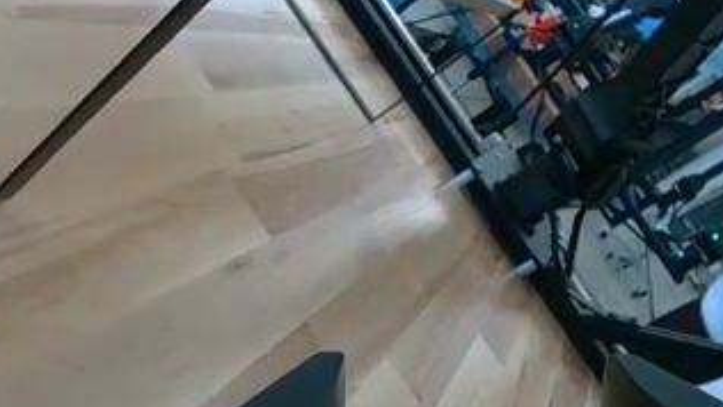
<question>Where along the depth axis is the surface at column 412, row 76, counting from the camera (m)?</question>
<answer>0.750</answer>
<question>between the surface at column 390, row 248 and the surface at column 618, row 158 which is further from camera</question>
<answer>surface at column 618, row 158</answer>
<question>What's the front-to-back distance from the surface at column 337, row 389 to the surface at column 689, row 81, relative to the camera (m)?</question>
<answer>0.592</answer>
<question>How far away does the surface at column 129, row 392 sit from the point where this was shot (m)?</question>
<answer>0.260</answer>
